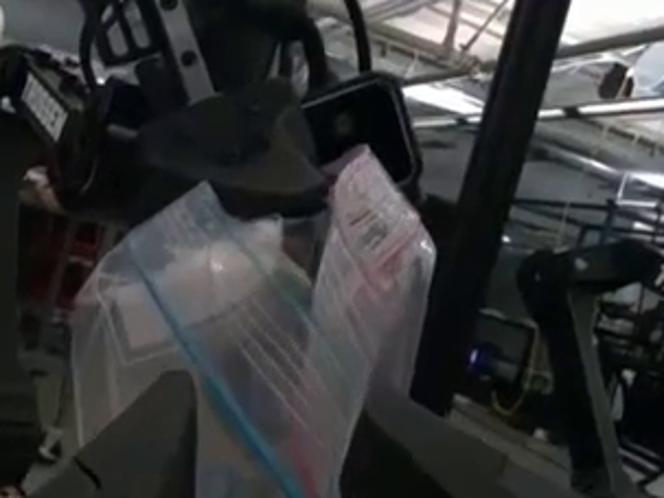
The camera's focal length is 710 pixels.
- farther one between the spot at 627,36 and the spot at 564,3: The spot at 627,36.
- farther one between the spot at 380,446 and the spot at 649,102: The spot at 649,102.
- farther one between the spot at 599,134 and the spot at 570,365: The spot at 599,134.
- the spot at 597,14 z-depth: 4.64 m.
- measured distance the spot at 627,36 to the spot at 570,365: 4.40 m.
